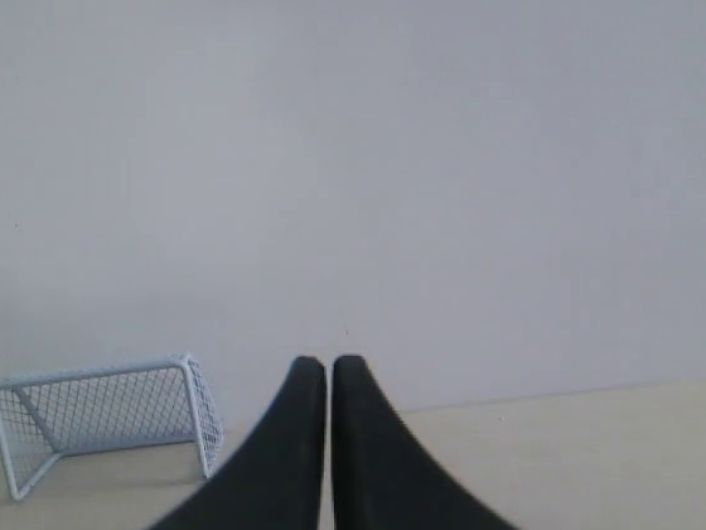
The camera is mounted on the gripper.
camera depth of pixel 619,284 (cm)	67.4
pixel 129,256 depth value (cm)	66.3
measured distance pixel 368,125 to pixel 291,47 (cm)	10.8
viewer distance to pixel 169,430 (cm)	70.9
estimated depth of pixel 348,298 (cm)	67.7
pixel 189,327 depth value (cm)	68.5
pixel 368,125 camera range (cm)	62.6
